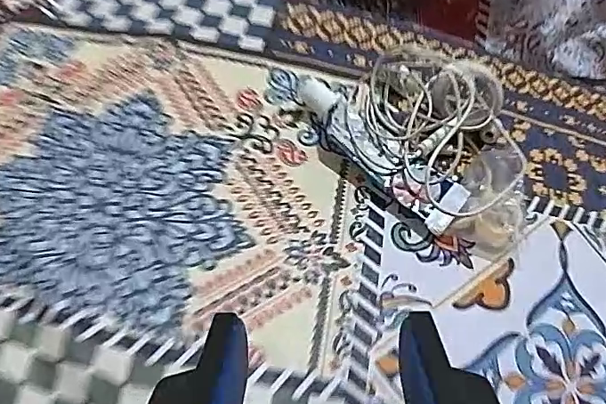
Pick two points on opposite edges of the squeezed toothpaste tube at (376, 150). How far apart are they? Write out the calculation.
Physical size ≈ 10.4 cm
Endpoints: (298, 90), (459, 214)
Size in the image = √((459 - 298)² + (214 - 90)²) = 203 px
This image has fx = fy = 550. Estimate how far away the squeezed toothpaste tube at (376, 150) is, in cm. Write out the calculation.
Depth = focal length · physical size / size in the image = 550 · 10.4 / 203 = 28.2 cm
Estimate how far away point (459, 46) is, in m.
0.347
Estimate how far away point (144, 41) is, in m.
0.302
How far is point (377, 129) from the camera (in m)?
0.274
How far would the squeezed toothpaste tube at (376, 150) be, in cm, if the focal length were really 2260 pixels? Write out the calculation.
Depth = focal length · physical size / size in the image = 2260 · 10.4 / 203 = 115.8 cm
